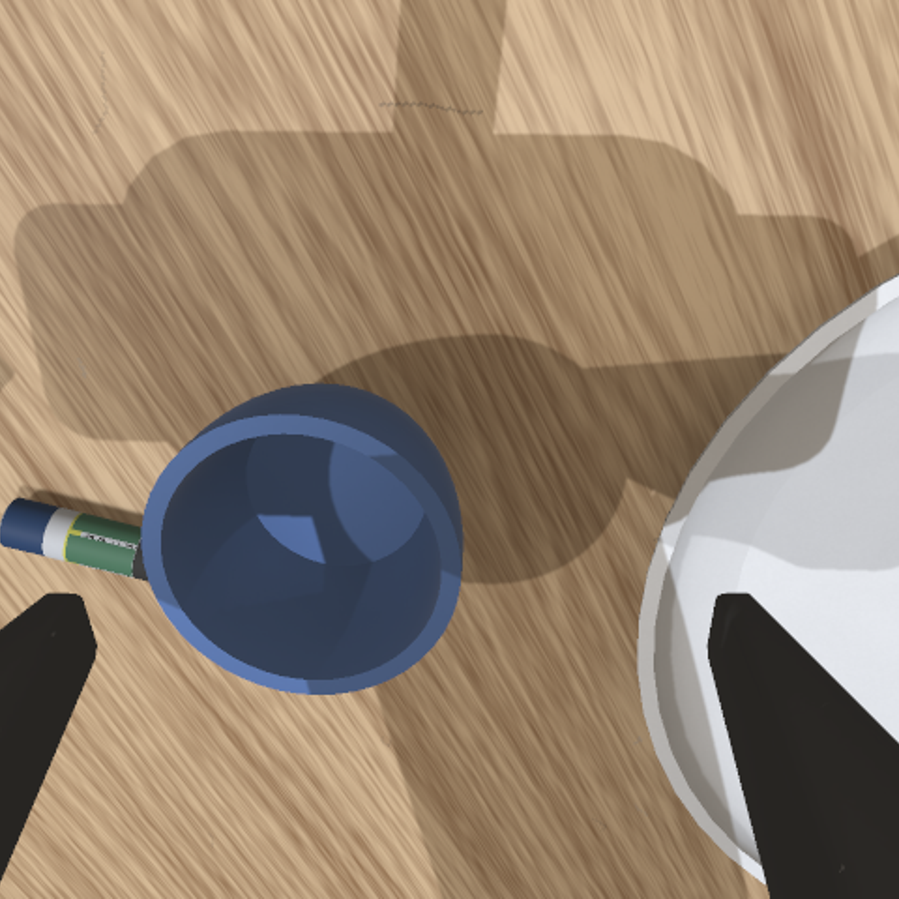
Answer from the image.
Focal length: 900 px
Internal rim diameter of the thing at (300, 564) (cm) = 4.7 cm
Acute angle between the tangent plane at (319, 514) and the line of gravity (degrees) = 90°
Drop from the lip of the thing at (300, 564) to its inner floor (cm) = 2.9 cm
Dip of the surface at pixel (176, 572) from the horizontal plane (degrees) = 88°
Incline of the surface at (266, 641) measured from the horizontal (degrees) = 86°
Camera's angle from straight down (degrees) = 24°
